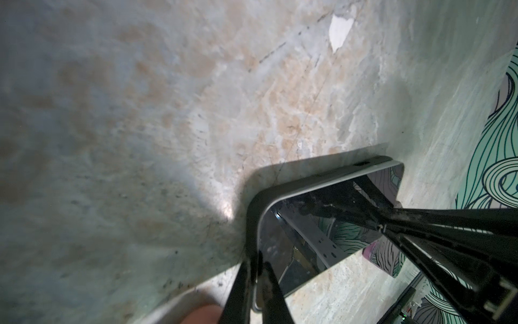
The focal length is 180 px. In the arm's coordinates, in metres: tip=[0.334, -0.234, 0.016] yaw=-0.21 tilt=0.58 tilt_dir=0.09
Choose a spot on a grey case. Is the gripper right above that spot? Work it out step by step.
Grey case: at (250, 219)
Spot straight below the gripper: (244, 258)
Error right in the picture ≈ 0.001 m
Error up in the picture ≈ 0.026 m
Picture right, in the arm's axes = (cos(yaw), sin(yaw)) = (cos(-0.21), sin(-0.21)) = (0.978, -0.208)
Picture up, in the arm's axes = (-sin(yaw), cos(yaw)) = (0.208, 0.978)
Move = error right × picture right + error up × picture up = 0.001 × (0.978, -0.208) + 0.026 × (0.208, 0.978) = (0.006, 0.025) m
Target = tip + move = (0.334, -0.234) + (0.006, 0.025) = (0.340, -0.209) m
Length of the move = √(0.006² + 0.025²) = 0.026 m
Lined up (within 0.02 m)? 0.026 ≥ 0.02, so no
